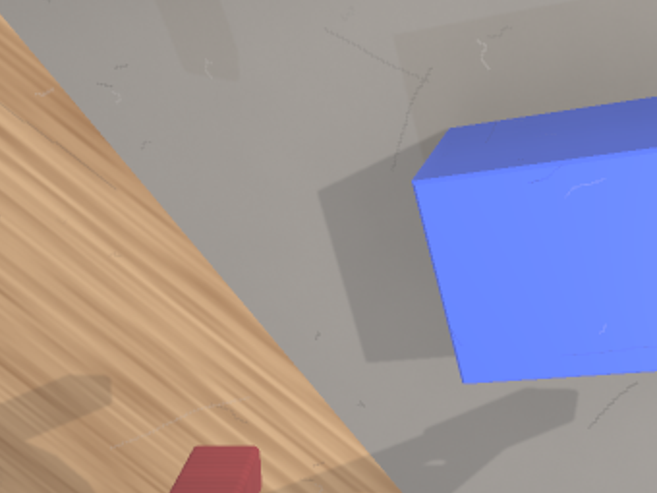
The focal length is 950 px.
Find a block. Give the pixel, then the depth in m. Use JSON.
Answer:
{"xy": [584, 242], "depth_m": 0.159}

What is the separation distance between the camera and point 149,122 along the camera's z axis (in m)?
0.215

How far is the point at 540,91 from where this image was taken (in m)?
0.181

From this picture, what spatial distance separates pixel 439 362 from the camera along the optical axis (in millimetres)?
216

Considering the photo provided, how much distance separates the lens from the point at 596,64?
6.90 inches

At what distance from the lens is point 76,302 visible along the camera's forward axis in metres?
0.245

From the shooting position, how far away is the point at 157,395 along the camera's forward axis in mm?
249

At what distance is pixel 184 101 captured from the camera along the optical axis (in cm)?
20.9
